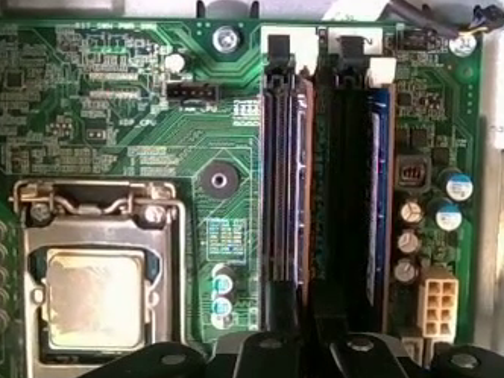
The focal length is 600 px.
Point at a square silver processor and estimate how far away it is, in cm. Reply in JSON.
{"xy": [94, 310], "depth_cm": 18.6}
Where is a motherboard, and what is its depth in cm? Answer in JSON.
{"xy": [14, 202], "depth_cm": 18.3}
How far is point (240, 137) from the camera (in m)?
0.186
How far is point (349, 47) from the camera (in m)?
0.164
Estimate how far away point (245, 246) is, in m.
0.189
